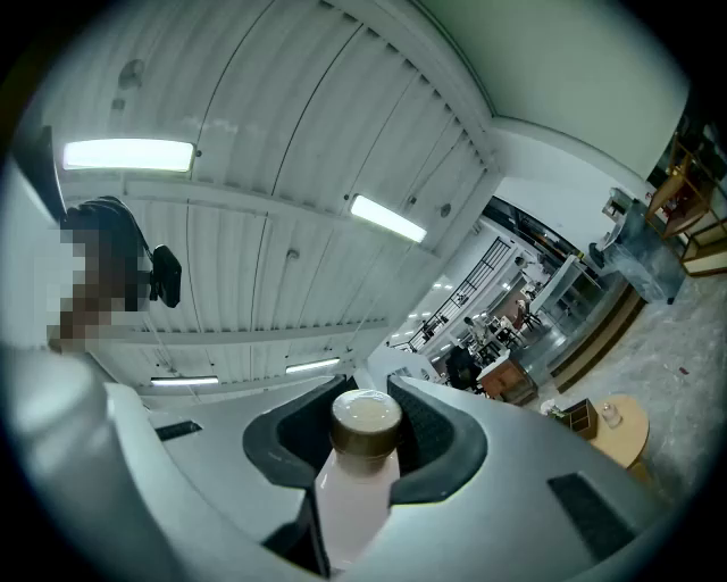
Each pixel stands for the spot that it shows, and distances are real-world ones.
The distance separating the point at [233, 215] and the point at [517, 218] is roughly 633 centimeters.
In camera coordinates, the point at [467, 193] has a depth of 238 centimeters.
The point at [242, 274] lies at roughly 157 centimeters from the camera.
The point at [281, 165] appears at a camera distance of 113 centimeters.
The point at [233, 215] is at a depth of 118 centimeters.
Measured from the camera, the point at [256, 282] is 172 centimeters away.
